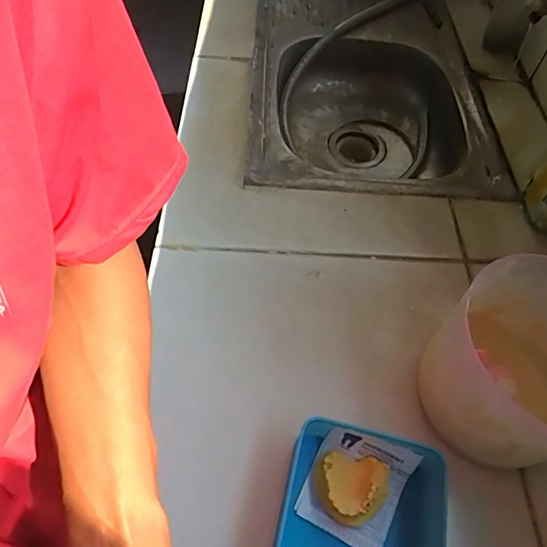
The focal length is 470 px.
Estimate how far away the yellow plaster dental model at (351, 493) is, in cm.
42.3
